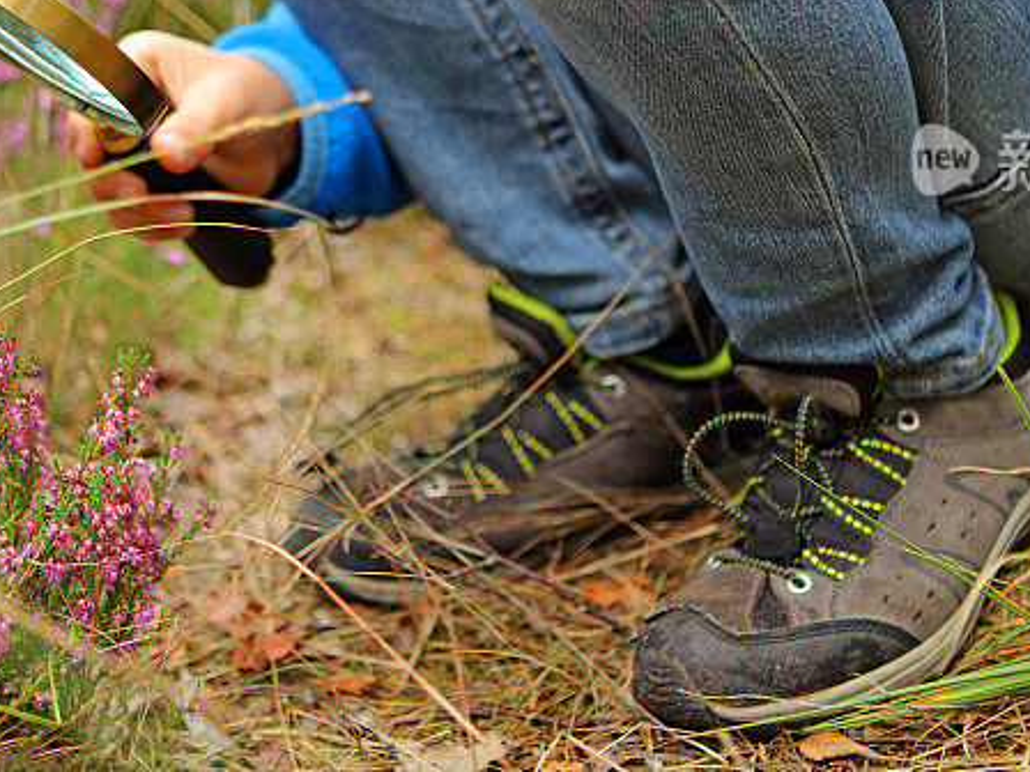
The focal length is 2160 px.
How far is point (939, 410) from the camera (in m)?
0.841
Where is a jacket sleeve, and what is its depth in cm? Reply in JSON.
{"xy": [325, 136], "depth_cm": 94.7}
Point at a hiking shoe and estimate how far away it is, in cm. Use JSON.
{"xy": [518, 462], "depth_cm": 93.4}
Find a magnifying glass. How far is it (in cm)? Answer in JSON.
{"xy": [70, 74], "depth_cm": 79.5}
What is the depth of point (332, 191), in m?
0.957
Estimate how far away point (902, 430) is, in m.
0.838
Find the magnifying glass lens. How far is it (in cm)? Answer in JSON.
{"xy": [17, 42], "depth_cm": 78.9}
